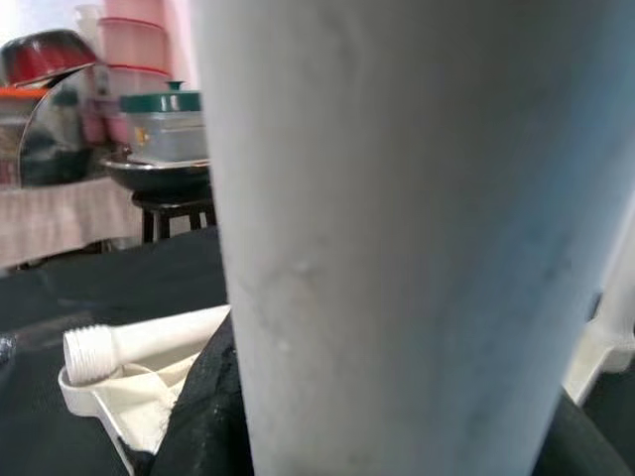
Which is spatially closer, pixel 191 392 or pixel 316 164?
pixel 316 164

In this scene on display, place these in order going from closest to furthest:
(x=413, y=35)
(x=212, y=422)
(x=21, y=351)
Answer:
1. (x=413, y=35)
2. (x=212, y=422)
3. (x=21, y=351)

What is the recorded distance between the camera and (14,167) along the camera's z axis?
1096 mm

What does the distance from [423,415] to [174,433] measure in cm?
4.1

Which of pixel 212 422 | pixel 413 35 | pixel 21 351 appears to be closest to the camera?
pixel 413 35

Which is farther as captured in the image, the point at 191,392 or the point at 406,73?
the point at 191,392

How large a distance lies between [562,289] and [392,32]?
0.042 metres

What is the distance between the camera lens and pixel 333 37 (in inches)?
1.80

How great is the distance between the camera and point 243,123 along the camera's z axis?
0.054 meters

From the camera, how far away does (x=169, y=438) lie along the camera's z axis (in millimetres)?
68

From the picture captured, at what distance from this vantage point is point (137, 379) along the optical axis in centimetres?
36.2

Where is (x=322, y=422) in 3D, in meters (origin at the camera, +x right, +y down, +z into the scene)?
(0.000, 0.029, 0.064)

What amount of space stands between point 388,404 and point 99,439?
14.79 inches

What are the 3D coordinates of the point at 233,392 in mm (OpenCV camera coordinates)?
(-16, 27, 71)

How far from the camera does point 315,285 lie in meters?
0.056

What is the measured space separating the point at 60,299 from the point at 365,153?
0.647 meters

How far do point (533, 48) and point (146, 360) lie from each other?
0.394m

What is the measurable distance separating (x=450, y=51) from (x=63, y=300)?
650 mm

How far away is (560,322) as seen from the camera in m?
0.061

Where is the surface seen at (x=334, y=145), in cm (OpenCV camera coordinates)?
(0.1, -1.2, 4.9)

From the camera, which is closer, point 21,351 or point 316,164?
point 316,164

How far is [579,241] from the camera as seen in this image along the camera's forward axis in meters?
0.059

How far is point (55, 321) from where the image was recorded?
511 millimetres
